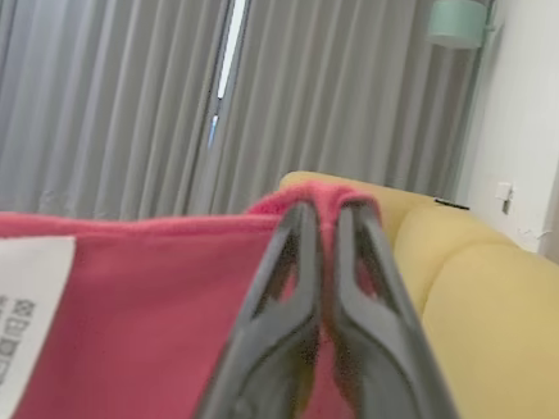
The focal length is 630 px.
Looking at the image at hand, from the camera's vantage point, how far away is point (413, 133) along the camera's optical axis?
3537mm

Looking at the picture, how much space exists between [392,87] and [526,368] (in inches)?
115.80

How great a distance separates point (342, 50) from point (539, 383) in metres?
3.071

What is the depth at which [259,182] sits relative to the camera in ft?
12.041

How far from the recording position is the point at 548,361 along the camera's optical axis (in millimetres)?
711

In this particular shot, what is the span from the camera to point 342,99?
140.87 inches

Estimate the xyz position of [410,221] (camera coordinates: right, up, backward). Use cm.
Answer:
(52.3, -4.5, -249.2)

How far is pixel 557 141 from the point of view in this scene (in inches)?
67.85

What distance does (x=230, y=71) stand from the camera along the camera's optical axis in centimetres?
366.3

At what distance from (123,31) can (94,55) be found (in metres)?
0.228

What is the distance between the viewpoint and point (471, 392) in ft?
2.904

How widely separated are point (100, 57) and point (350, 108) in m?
1.507

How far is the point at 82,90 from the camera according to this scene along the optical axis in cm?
379.4

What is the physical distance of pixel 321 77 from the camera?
358.6 cm

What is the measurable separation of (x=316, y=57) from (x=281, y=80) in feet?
0.785

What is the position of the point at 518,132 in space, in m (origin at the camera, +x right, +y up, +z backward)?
(0.878, 0.282, -2.259)

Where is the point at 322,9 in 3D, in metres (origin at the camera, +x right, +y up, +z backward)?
(0.246, 1.146, -3.551)
